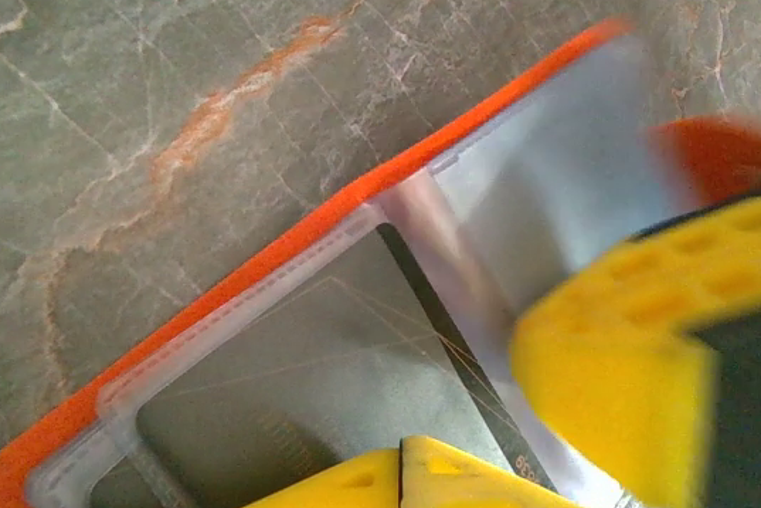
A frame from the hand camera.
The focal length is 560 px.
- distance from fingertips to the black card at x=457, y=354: 3 cm
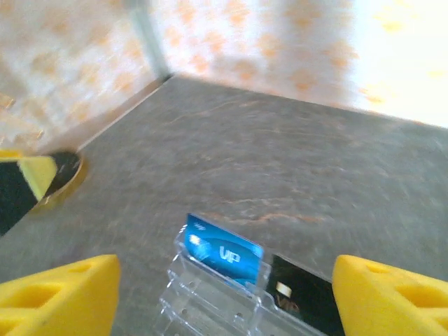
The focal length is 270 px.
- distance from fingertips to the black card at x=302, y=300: 16 cm
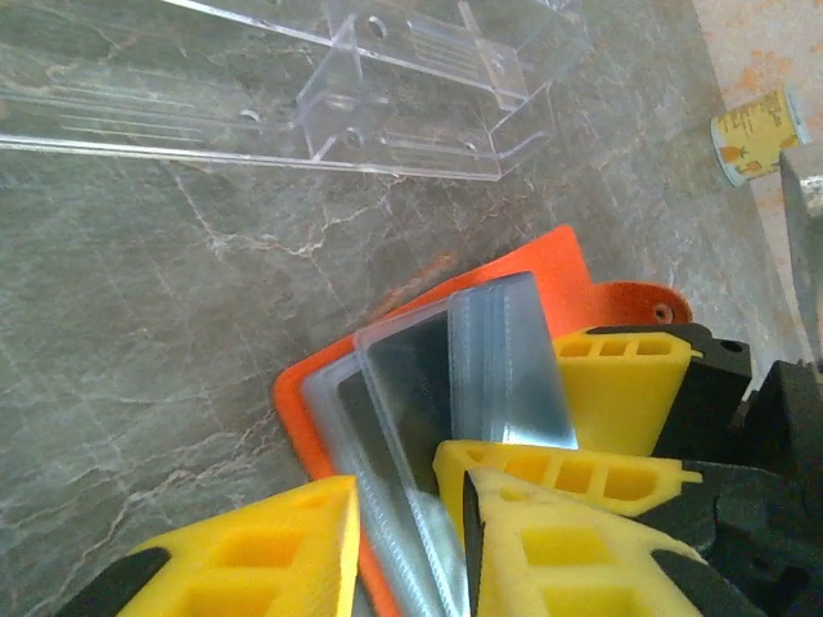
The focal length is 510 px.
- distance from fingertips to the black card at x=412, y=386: 5 cm
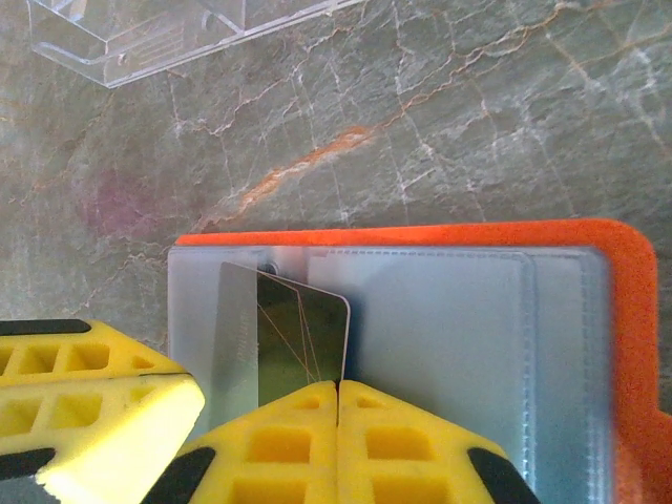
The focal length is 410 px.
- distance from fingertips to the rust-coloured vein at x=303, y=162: 7 cm
